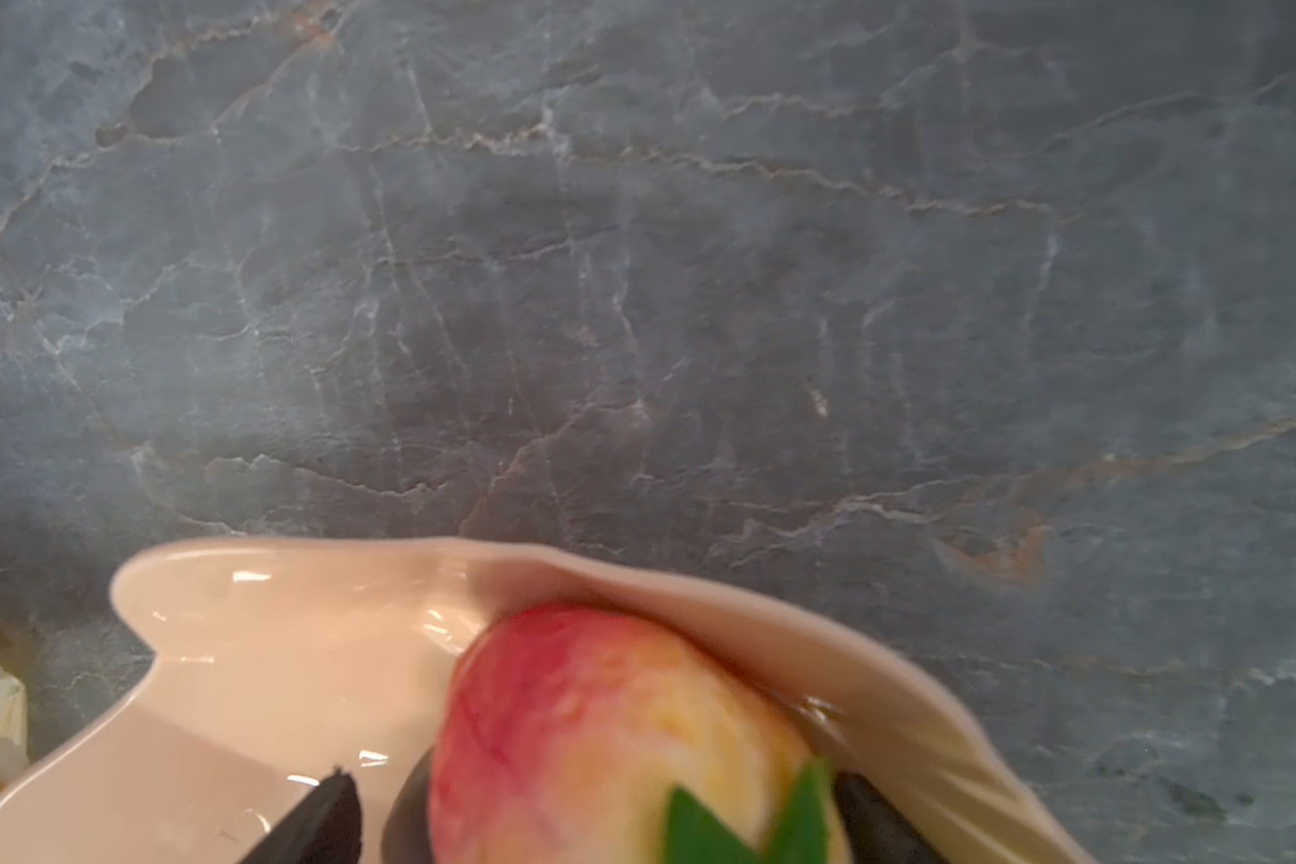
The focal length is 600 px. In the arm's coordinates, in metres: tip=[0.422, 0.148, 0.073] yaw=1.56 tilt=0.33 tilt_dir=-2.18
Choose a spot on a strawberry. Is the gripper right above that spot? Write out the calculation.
Strawberry: pixel (585, 787)
Spot straight below the gripper: (583, 811)
Gap right in the image ≈ 0.004 m
Gap up in the image ≈ 0.017 m
Image right, in the arm's axes = (cos(yaw), sin(yaw)) = (cos(1.56), sin(1.56)) = (0.011, 1.000)
Image up, in the arm's axes = (-sin(yaw), cos(yaw)) = (-1.000, 0.011)
Move = gap right × image right + gap up × image up = 0.004 × (0.011, 1.000) + 0.017 × (-1.000, 0.011) = (-0.017, 0.004) m
Target = tip + move = (0.422, 0.148) + (-0.017, 0.004) = (0.405, 0.152) m
Distance to move = √((-0.017)² + 0.004²) = 0.017 m
Lined up (within 0.02 m)? 0.017 < 0.02, so yes
